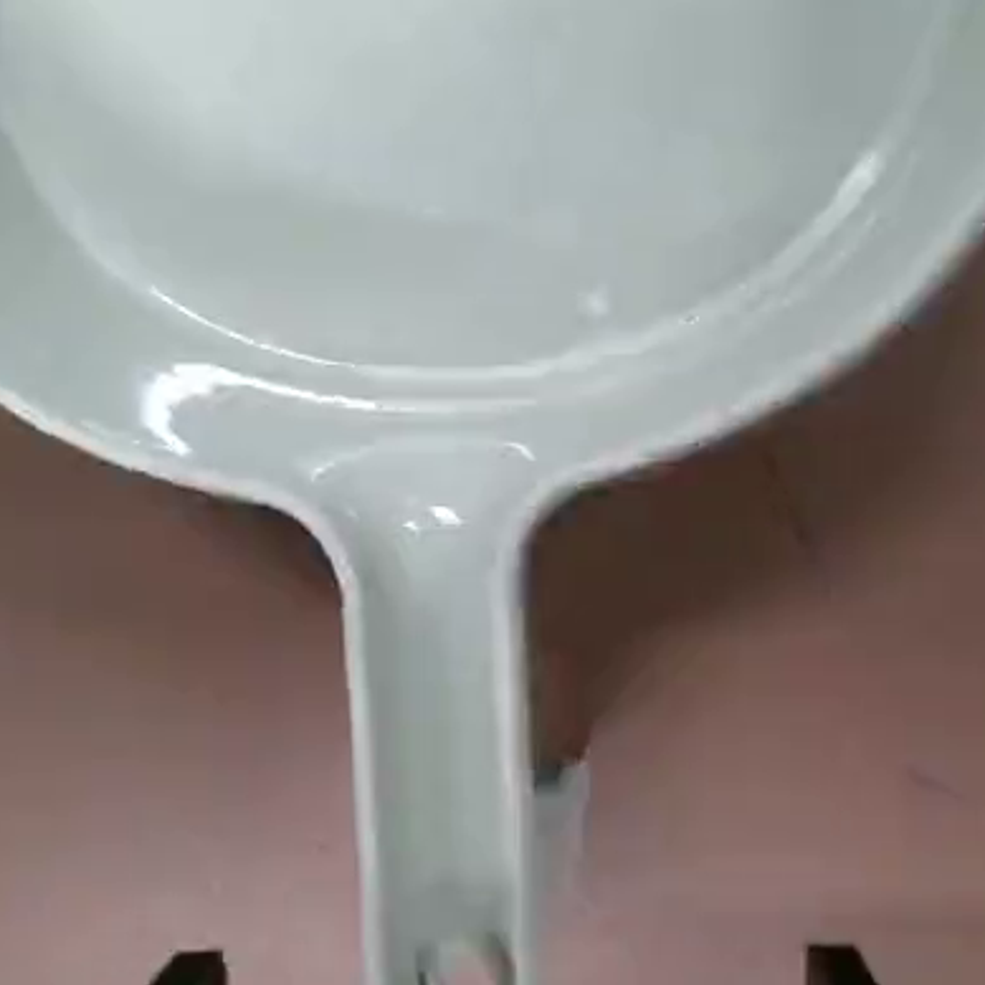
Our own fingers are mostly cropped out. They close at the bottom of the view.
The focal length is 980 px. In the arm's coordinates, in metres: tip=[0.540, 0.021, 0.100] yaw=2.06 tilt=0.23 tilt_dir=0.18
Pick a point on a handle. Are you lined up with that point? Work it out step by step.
Handle: at (429, 525)
Where the gripper would land: (573, 707)
Error right in the image ≈ -0.024 m
Error up in the image ≈ 0.058 m
Image right, in the arm's axes = (cos(yaw), sin(yaw)) = (cos(2.06), sin(2.06)) = (-0.470, 0.883)
Image up, in the arm's axes = (-sin(yaw), cos(yaw)) = (-0.883, -0.470)
Move = error right × image right + error up × image up = -0.024 × (-0.470, 0.883) + 0.058 × (-0.883, -0.470) = (-0.040, -0.048) m
Target = tip + move = (0.540, 0.021) + (-0.040, -0.048) = (0.500, -0.027) m
Length of the move = √((-0.040)² + (-0.048)²) = 0.062 m
Lined up (within 0.02 m)? 0.062 ≥ 0.02, so no
